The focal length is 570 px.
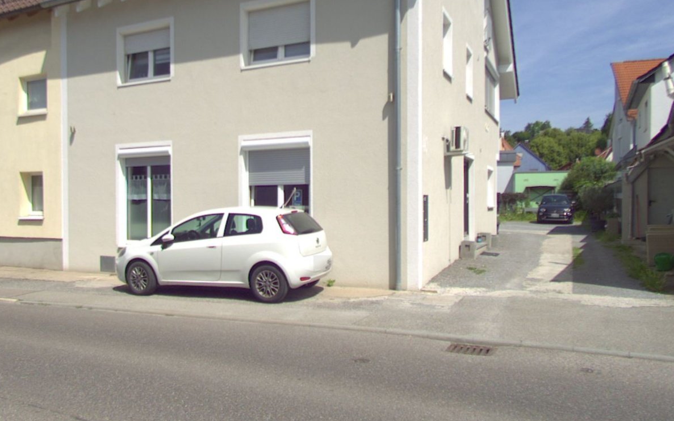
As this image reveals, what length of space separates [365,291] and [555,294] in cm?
289

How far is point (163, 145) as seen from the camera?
38.7 ft

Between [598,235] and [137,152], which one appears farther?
[598,235]

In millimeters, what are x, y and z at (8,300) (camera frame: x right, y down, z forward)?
(-5667, 1517, 9204)

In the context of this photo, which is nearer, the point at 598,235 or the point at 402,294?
the point at 402,294

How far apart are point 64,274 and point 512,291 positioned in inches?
376

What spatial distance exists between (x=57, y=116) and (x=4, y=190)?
8.43ft

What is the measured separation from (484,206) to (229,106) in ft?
29.7

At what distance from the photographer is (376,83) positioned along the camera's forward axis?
394 inches

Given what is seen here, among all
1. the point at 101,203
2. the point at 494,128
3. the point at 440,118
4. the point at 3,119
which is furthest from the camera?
the point at 494,128

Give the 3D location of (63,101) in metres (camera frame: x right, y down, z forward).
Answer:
(-6.50, -2.52, 12.83)

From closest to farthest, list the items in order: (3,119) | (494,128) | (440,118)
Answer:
(440,118) → (3,119) → (494,128)

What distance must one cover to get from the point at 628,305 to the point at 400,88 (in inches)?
182

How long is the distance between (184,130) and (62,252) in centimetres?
448

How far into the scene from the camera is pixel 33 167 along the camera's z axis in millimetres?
13229

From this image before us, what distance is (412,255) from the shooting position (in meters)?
9.81

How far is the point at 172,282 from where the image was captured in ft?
30.8

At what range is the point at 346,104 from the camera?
10.2 metres

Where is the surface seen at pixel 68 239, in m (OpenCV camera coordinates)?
(-6.36, 0.68, 12.81)

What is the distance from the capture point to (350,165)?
10.2 meters

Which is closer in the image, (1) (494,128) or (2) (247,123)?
(2) (247,123)

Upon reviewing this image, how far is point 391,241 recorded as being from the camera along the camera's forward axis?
32.7ft

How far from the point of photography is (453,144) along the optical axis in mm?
12267
